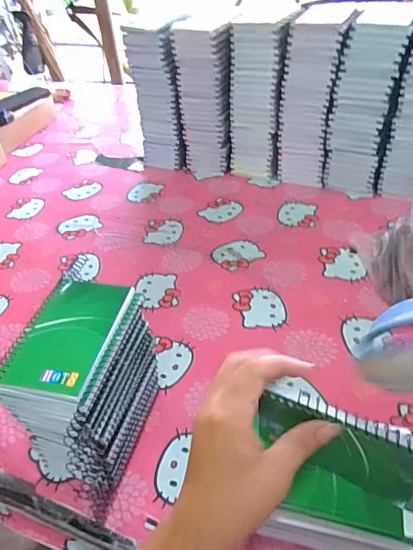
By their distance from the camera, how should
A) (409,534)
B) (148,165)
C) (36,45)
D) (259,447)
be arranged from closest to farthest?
(259,447)
(409,534)
(148,165)
(36,45)

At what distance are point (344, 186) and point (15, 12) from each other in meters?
1.747

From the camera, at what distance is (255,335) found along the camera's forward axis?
0.587 m

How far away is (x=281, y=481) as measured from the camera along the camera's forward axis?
9.93 inches

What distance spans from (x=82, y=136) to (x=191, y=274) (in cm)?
66.6

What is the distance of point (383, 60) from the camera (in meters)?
0.686

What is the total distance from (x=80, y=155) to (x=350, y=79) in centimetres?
65.2

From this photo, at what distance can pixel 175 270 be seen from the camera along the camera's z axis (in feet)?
2.294

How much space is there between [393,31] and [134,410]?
669 mm

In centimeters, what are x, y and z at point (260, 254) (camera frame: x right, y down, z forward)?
(9.1, -3.4, 71.7)

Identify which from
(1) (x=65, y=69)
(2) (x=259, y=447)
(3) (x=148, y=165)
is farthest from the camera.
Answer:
(1) (x=65, y=69)

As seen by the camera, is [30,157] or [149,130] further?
[30,157]

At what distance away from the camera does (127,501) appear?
16.69 inches

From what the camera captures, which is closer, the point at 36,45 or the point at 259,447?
the point at 259,447

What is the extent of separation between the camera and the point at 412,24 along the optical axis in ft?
2.161

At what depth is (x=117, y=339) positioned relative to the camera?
1.265 ft

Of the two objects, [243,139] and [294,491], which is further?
[243,139]

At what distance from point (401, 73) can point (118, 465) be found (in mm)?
705

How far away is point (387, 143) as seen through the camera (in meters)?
0.772

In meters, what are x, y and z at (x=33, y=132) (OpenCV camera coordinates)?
(-0.469, -0.386, 1.143)

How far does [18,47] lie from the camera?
72.82 inches

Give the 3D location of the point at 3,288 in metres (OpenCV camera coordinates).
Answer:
(-0.339, 0.023, 0.692)

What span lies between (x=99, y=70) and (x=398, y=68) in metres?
2.030
